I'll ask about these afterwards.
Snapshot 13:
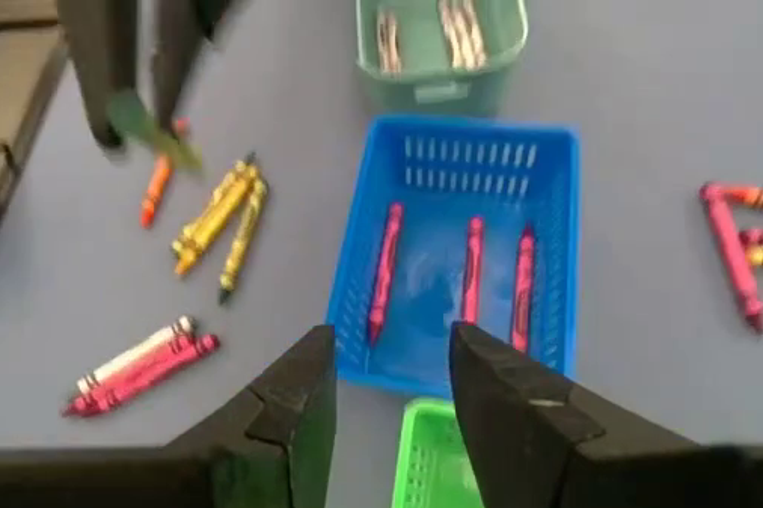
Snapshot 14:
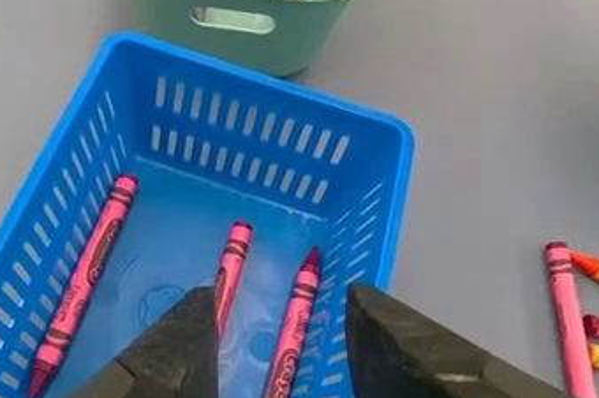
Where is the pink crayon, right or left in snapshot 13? Right
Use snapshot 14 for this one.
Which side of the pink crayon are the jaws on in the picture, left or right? Right
